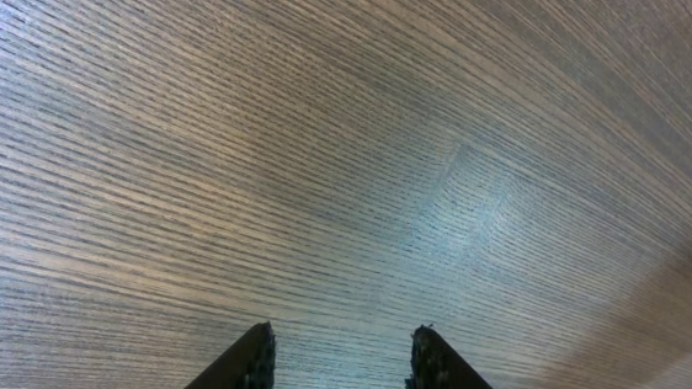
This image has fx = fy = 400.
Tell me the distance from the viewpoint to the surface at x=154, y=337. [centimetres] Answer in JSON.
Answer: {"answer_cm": 14.2}
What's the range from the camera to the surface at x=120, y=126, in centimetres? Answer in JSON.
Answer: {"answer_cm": 11.8}
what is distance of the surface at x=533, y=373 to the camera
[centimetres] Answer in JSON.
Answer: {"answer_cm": 24.0}
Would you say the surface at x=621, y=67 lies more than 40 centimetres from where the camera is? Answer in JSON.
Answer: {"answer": false}
